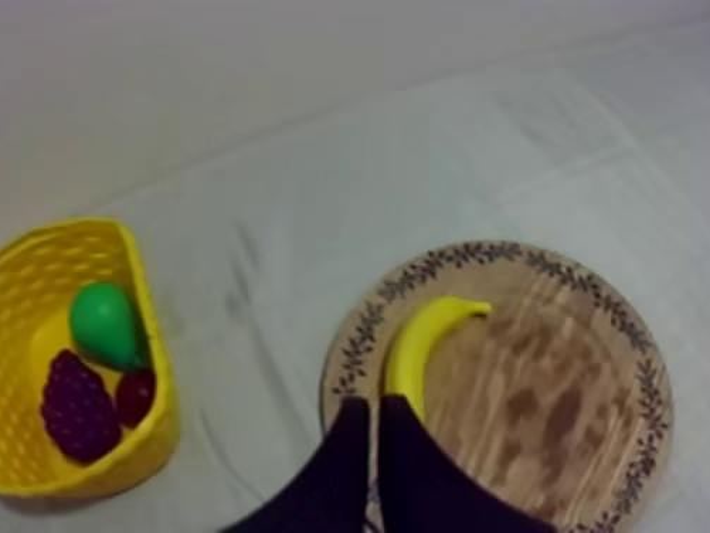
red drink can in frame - nope
